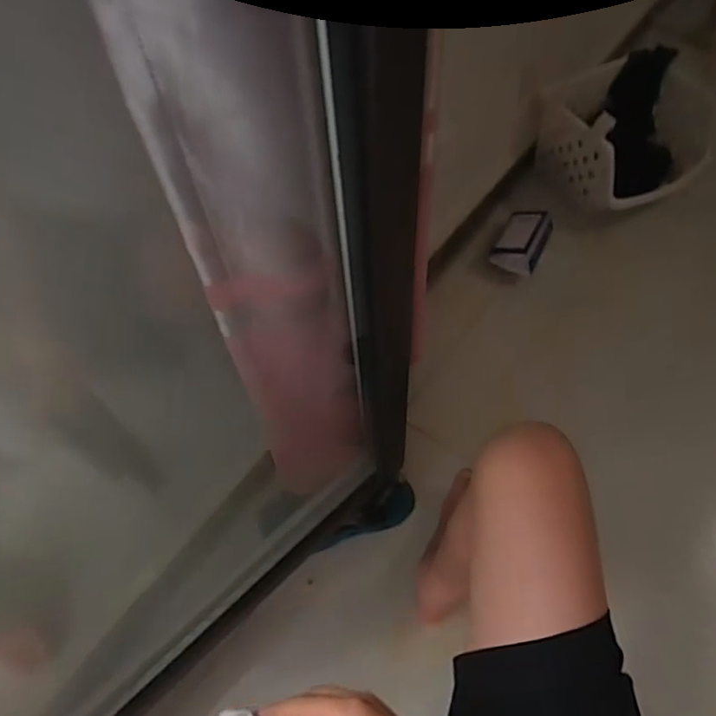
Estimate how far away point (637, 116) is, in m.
1.170
